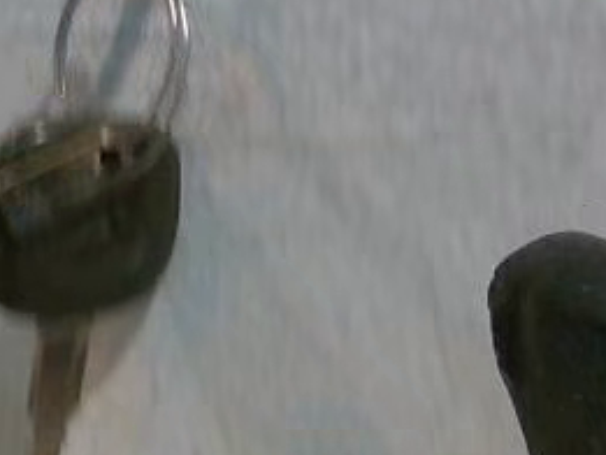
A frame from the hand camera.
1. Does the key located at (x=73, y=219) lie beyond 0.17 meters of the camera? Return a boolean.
false
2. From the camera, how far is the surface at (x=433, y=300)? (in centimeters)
13.8
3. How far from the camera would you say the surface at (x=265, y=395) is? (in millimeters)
151
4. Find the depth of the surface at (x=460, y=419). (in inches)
5.5
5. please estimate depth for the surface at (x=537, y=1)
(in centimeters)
12.5
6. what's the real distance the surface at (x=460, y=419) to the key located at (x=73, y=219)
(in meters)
0.062
